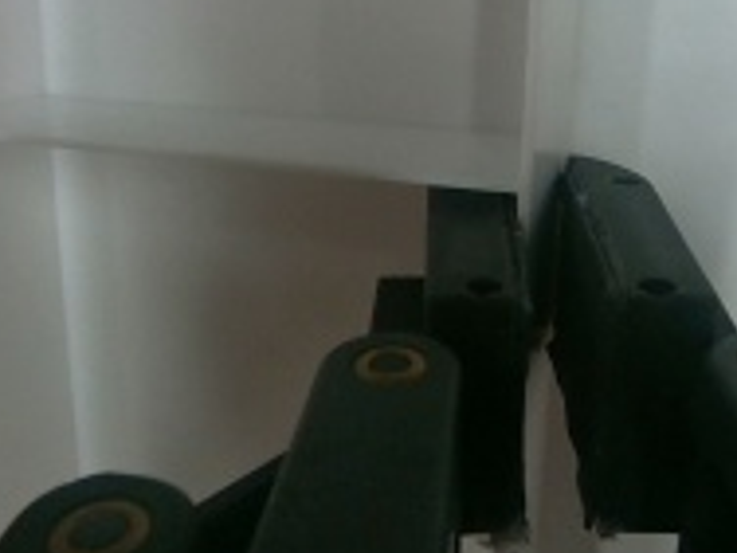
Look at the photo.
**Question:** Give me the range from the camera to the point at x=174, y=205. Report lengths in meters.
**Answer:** 0.129 m

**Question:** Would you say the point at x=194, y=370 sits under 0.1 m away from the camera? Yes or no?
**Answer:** no

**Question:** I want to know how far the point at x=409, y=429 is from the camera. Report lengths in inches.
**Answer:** 2.5 in

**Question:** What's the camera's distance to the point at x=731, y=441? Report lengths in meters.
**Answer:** 0.064 m

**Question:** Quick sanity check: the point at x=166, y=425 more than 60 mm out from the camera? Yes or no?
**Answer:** yes

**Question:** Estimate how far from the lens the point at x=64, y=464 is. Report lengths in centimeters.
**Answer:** 15.0 cm

